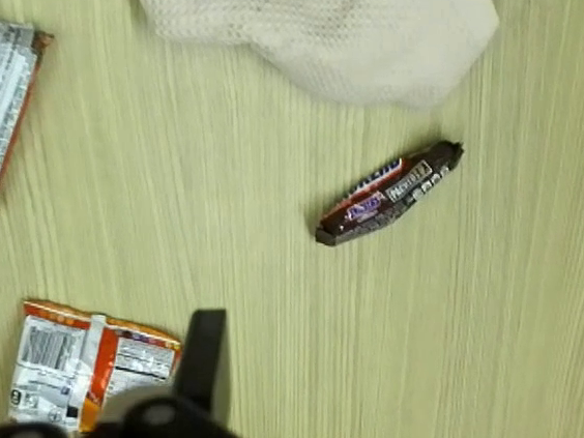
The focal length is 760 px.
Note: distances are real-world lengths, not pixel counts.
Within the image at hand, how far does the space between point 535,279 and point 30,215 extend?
421 mm

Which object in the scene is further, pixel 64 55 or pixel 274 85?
pixel 274 85

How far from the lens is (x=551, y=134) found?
23.94 inches

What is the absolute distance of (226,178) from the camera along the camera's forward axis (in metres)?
0.537

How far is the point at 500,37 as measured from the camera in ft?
1.845

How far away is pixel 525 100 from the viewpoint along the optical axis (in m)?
0.589

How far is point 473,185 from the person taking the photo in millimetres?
604

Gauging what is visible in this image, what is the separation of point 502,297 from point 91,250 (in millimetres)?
352

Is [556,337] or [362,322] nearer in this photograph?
[362,322]

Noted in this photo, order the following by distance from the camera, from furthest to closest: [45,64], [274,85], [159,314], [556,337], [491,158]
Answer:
[556,337] → [491,158] → [159,314] → [274,85] → [45,64]

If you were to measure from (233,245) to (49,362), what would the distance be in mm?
153

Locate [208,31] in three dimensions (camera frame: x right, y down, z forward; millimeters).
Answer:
(-49, -110, 448)

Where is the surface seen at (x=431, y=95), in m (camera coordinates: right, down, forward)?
(0.096, -0.085, 0.527)

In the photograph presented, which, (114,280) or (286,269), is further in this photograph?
(286,269)

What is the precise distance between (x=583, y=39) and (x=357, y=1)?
212 mm

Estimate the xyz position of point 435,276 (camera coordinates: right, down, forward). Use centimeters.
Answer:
(11.9, 4.8, 62.5)

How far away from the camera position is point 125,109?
0.497m

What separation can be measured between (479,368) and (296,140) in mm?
288

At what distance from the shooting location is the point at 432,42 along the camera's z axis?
49.8 cm

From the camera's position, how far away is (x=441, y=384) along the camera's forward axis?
2.206ft

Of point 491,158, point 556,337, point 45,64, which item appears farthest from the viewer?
point 556,337

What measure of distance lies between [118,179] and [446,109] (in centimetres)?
24.7

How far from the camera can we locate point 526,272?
65.3 cm
